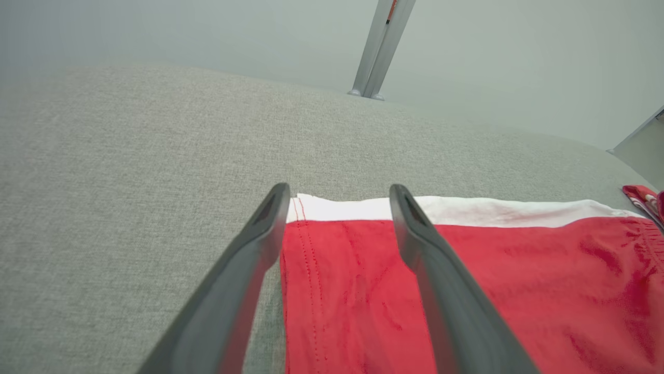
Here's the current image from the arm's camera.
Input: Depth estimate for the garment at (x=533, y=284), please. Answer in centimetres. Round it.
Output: 18
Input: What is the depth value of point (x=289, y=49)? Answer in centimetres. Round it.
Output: 59
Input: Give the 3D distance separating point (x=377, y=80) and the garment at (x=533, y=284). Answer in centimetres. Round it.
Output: 59
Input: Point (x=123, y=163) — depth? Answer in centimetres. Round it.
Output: 19
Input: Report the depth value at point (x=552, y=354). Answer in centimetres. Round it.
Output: 15
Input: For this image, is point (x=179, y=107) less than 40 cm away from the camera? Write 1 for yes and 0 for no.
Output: 1
